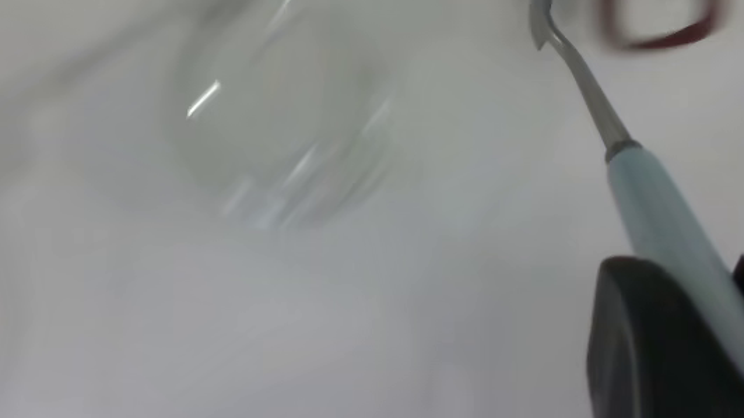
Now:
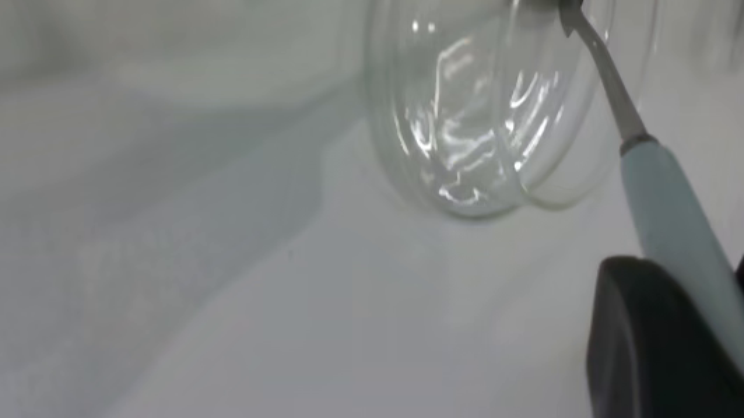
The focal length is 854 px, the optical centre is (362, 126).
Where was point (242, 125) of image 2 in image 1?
[91, 174]
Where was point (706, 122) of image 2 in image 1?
[547, 98]
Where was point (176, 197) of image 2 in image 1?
[57, 220]
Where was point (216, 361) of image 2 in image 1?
[113, 310]
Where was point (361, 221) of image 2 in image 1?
[203, 217]
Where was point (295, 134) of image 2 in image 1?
[132, 173]
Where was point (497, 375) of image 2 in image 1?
[372, 308]
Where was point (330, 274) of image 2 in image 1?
[188, 252]
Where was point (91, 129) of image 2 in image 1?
out of view
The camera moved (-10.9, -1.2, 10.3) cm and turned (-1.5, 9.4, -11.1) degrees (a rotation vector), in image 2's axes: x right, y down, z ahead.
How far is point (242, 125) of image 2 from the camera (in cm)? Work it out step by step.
Same point in image 1: (91, 174)
Lens distortion: small
Corrected for the turn = (91, 174) rotated by (1.5, -9.4, 11.1) degrees = (-75, 83)
Shift in x = -75 - 242 = -317 px
Pixels from centre = -75 - 362 = -437 px
Depth = (focal length * move right - pixels from centre * move ahead) / shift = (854 * (-10.9) - (-437) * 10.3) / (-317) = (-9308.6 - (-4501.1)) / (-317) = -4807.5 / (-317) = 15.2 cm
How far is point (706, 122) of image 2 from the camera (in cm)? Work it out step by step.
Same point in image 1: (547, 98)
Lens distortion: small
Corrected for the turn = (547, 98) rotated by (1.5, -9.4, 11.1) degrees = (409, 99)
Shift in x = 409 - 706 = -297 px
Pixels from centre = 409 - 362 = 47 px
Depth = (focal length * move right - pixels from centre * move ahead) / shift = (854 * (-10.9) - 47 * 10.3) / (-297) = (-9308.6 - 484.1) / (-297) = -9792.7 / (-297) = 33.0 cm
